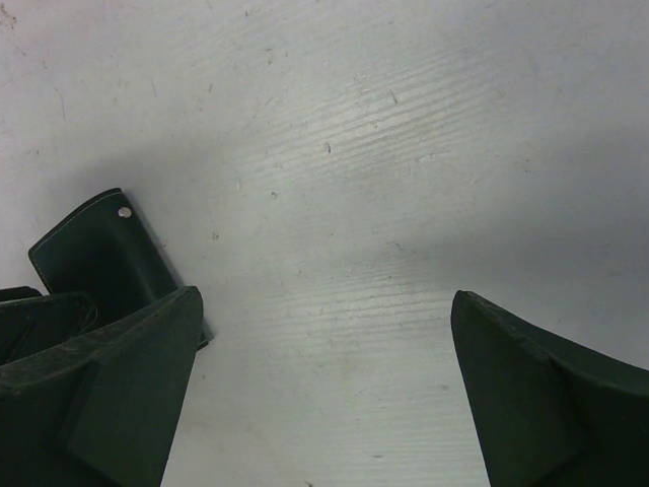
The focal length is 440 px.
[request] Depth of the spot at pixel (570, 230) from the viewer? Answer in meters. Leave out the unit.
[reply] 0.184
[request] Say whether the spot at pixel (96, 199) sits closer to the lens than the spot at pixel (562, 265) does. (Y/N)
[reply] N
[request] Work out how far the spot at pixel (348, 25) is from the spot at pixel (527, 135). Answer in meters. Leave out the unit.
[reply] 0.093
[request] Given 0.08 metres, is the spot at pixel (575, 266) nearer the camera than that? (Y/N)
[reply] N
